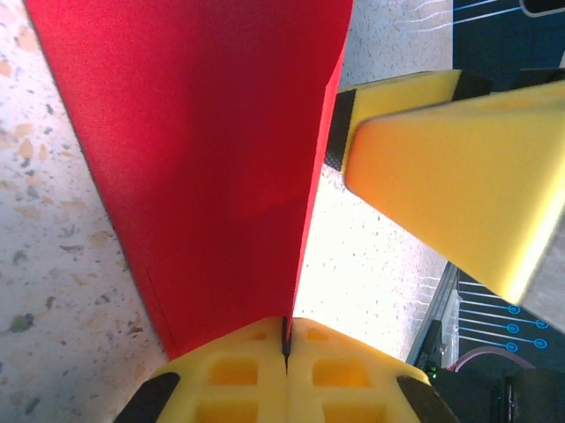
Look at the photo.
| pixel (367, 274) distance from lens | 8.6 inches. |
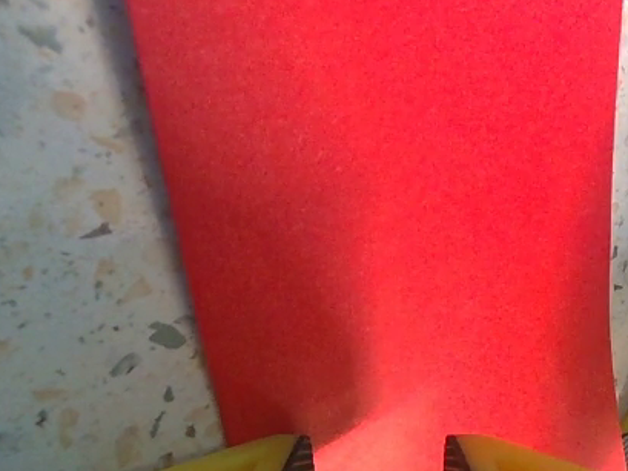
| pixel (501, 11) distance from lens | 3.7 inches. |
